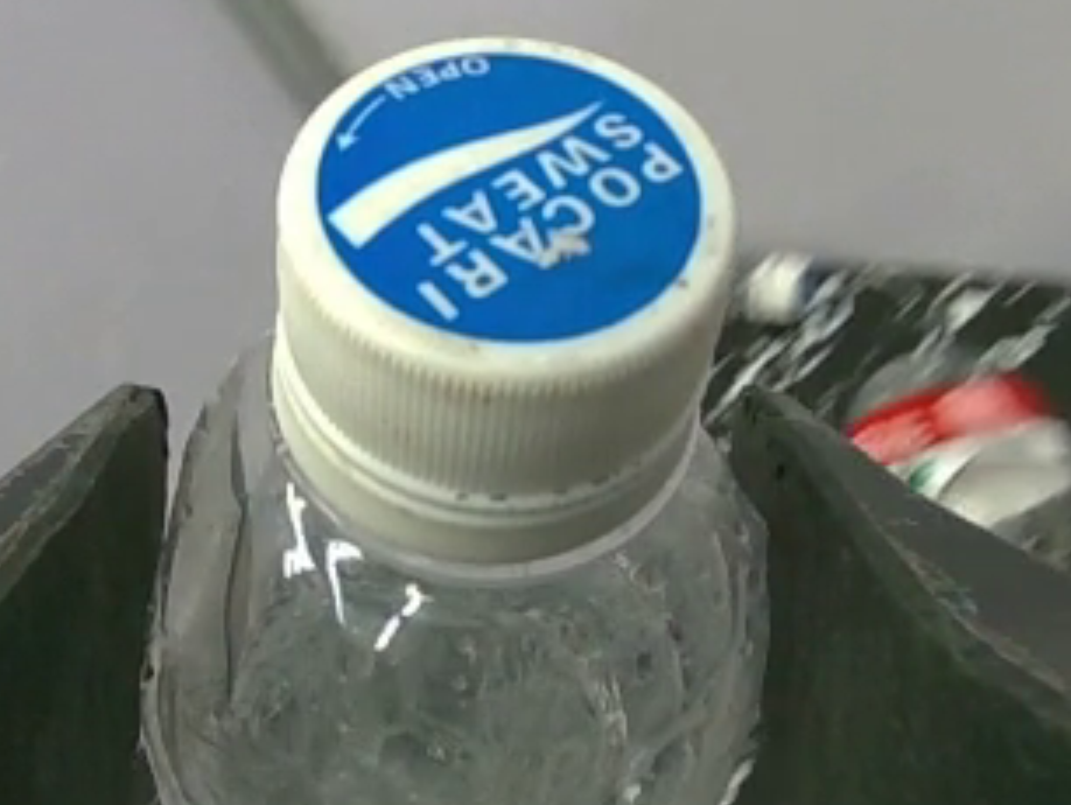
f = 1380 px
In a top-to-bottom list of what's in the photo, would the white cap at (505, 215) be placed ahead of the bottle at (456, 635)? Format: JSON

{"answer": "yes"}

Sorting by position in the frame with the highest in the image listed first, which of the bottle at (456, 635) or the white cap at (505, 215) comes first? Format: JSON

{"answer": "the white cap"}

